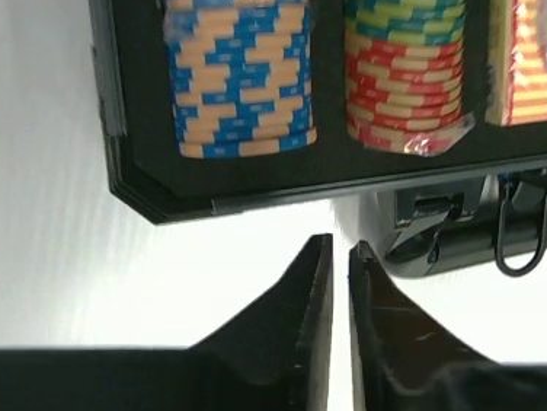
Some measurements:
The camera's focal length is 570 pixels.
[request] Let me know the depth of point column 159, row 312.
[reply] Maybe 22.8 cm.
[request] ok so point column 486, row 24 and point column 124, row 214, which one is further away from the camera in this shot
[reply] Point column 124, row 214 is further away.
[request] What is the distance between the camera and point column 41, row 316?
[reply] 21.5 cm, roughly.
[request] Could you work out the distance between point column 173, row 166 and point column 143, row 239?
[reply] I get 6.5 cm.
